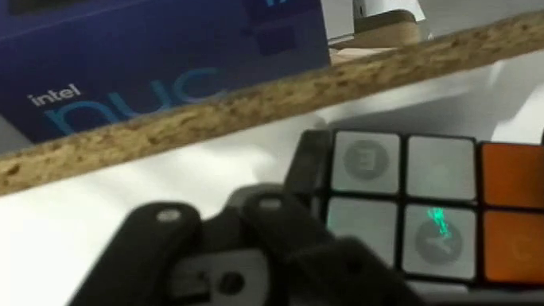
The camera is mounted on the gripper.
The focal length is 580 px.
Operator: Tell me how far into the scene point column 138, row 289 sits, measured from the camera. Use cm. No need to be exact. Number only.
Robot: 10
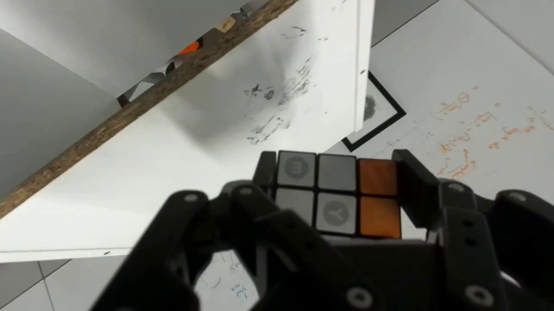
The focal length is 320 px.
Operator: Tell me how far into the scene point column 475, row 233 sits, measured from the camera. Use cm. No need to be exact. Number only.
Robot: 9
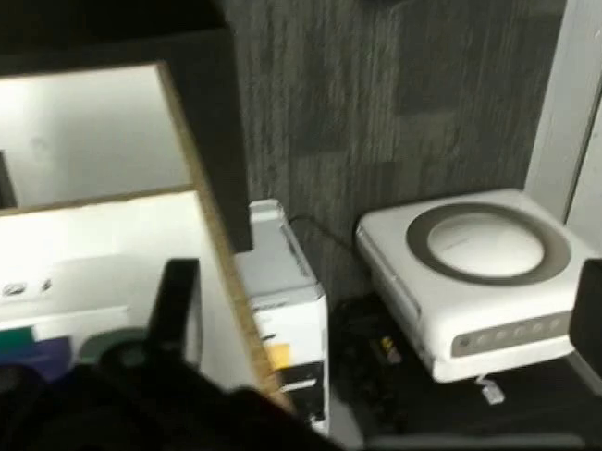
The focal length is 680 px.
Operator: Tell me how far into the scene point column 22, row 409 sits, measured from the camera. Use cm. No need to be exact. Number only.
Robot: 10
